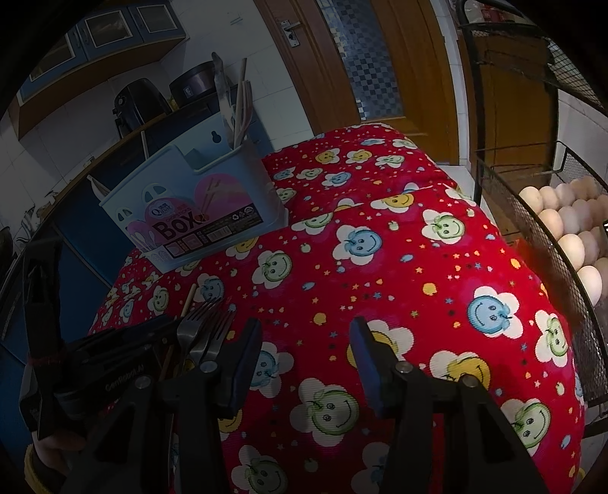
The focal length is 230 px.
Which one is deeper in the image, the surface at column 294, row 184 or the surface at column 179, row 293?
the surface at column 294, row 184
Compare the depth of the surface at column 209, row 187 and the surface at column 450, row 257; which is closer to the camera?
the surface at column 450, row 257
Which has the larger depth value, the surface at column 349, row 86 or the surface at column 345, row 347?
the surface at column 349, row 86
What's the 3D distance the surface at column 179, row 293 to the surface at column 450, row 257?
25.3 cm
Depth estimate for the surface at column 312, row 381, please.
12.4 cm
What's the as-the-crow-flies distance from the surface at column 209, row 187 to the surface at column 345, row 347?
17.3 cm
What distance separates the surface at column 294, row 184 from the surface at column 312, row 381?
26.4 cm
